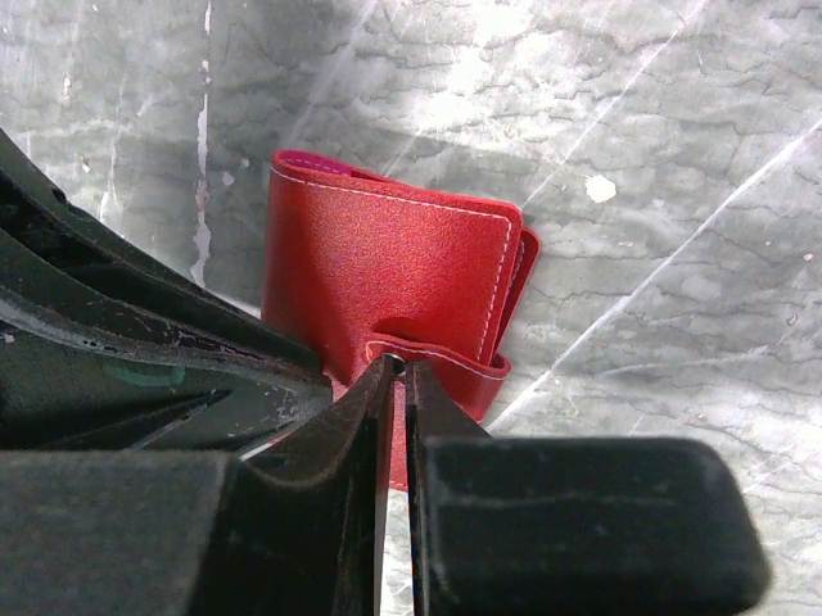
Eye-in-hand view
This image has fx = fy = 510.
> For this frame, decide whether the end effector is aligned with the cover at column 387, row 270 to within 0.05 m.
yes
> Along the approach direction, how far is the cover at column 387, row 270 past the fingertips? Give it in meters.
0.013
